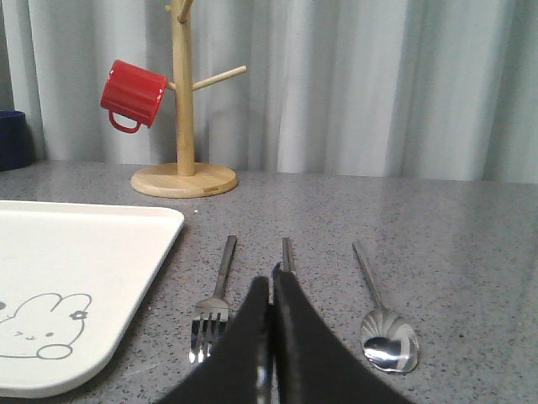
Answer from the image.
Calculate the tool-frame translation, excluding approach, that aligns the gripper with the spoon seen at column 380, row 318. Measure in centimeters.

8 cm to the right, 12 cm down

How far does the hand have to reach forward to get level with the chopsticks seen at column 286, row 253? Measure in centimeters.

25 cm

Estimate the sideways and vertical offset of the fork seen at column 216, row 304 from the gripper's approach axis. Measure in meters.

0.04 m to the left, 0.11 m down

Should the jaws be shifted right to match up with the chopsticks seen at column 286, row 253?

Yes

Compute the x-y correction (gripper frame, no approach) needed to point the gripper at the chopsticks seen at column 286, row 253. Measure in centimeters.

1 cm to the right, 12 cm down

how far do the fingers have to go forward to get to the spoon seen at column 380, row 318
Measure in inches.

6 in

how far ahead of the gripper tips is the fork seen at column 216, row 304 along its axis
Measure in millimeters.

148 mm

